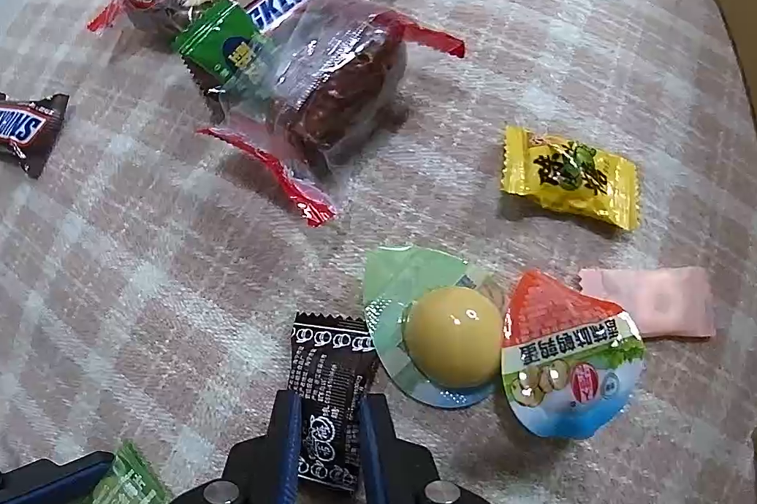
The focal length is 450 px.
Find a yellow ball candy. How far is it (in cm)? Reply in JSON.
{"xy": [453, 326], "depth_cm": 11.0}
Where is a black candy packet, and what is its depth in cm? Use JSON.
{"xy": [331, 366], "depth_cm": 12.8}
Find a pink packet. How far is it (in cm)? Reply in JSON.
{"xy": [664, 300], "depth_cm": 10.7}
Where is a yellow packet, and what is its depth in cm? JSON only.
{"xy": [567, 174], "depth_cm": 11.4}
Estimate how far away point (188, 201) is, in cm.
15.5
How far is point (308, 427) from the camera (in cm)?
12.2
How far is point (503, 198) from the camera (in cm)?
12.8
